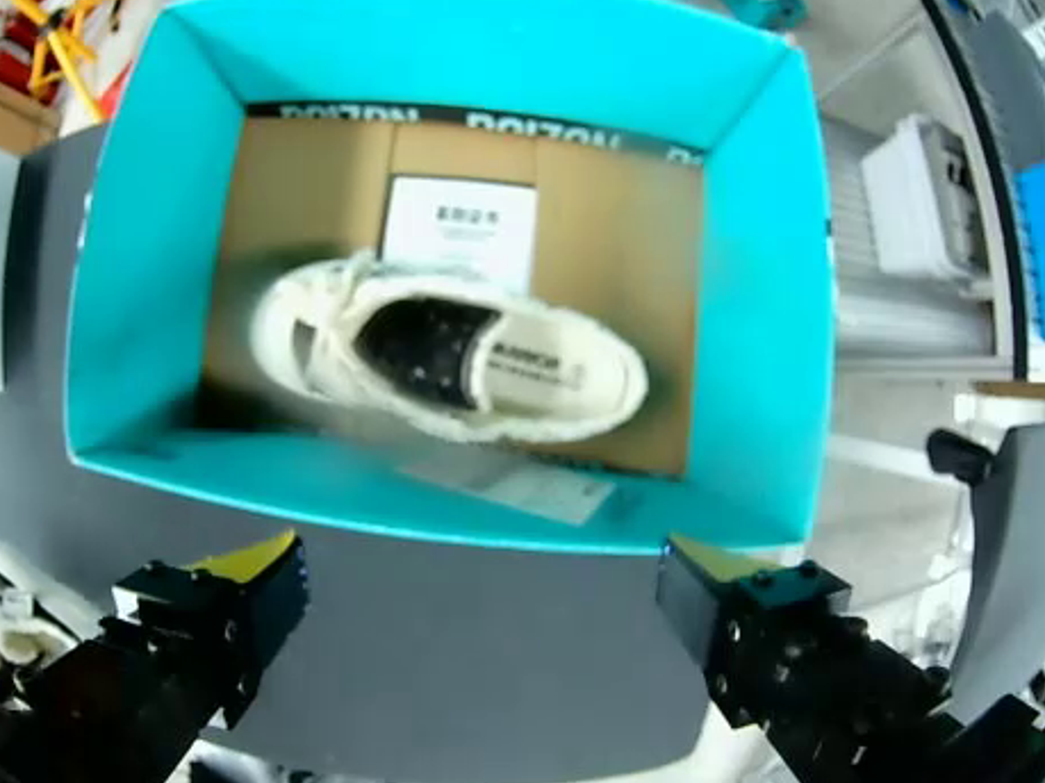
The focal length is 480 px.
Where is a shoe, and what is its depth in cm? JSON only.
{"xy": [451, 353], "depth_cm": 28.2}
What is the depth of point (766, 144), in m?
0.25
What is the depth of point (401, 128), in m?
0.34
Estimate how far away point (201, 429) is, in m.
0.33
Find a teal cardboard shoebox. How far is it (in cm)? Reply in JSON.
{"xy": [522, 46], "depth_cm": 24.9}
